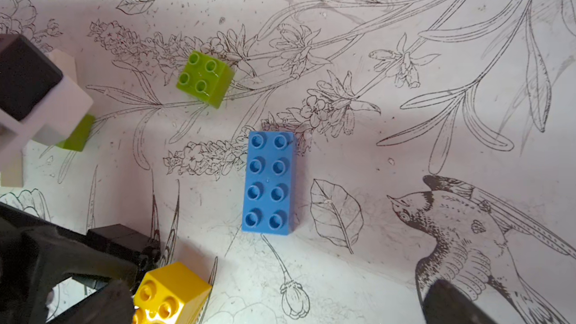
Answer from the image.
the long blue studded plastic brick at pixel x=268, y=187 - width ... 1.3 in.
